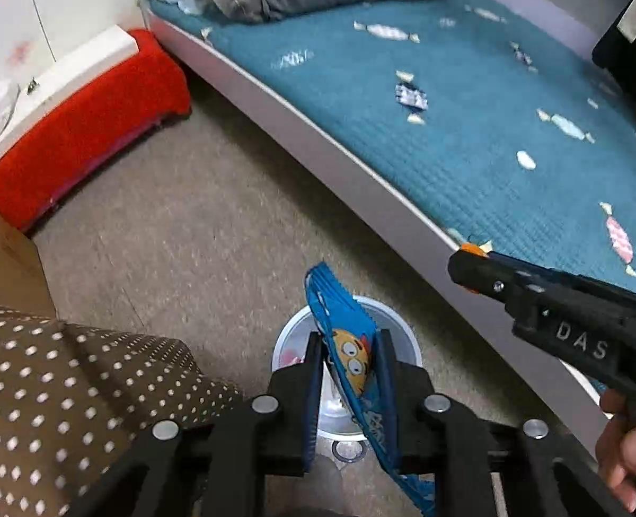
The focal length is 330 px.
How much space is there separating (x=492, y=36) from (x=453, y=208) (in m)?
0.752

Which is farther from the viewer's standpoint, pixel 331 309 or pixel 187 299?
pixel 187 299

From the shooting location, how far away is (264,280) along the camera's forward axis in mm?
834

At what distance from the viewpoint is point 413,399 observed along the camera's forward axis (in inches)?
3.06

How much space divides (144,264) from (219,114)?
1.998ft

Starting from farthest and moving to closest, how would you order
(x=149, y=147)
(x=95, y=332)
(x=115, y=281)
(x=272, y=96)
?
(x=149, y=147) > (x=115, y=281) > (x=272, y=96) > (x=95, y=332)

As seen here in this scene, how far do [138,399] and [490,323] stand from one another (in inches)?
19.57

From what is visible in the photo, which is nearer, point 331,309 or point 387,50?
point 331,309

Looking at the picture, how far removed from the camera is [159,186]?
3.116 ft

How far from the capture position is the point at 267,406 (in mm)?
75

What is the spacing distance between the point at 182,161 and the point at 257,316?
591 millimetres

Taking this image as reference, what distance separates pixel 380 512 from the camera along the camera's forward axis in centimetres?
59.9

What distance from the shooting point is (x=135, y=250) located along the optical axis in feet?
2.810

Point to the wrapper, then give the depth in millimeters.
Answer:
(352, 356), 107 millimeters

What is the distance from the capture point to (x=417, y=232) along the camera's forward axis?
48.8 centimetres

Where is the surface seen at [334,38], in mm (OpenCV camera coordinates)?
(26, -508, 630)

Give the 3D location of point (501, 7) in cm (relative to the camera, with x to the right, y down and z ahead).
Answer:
(72.8, -105.2, 88.7)

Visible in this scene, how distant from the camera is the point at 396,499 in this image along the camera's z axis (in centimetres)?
61.3
